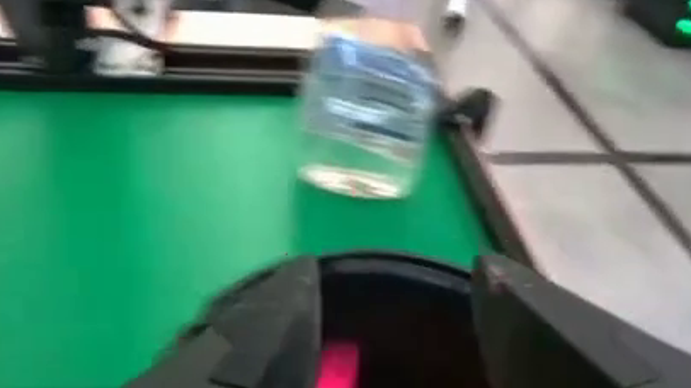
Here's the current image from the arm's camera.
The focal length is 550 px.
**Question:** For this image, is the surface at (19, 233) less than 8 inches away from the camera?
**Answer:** Nope

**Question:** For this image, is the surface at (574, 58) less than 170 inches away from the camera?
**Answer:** Yep

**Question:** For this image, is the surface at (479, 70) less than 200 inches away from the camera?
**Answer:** Yep

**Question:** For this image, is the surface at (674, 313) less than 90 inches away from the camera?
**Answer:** Yep

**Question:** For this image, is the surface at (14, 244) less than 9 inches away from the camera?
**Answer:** Nope

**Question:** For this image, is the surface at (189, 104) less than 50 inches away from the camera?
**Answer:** Yep

